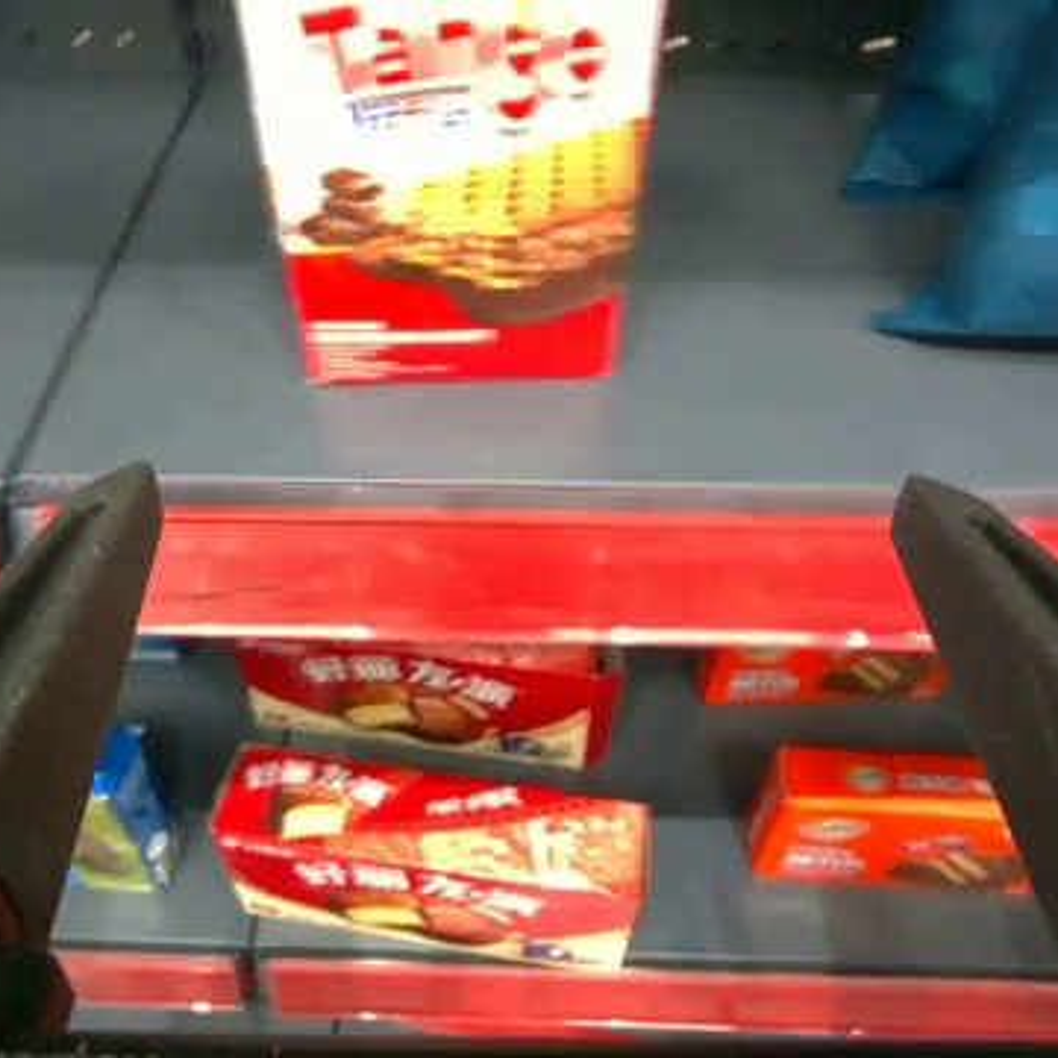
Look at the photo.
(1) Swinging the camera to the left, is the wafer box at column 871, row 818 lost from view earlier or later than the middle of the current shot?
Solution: earlier
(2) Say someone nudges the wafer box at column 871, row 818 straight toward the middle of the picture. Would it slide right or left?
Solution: left
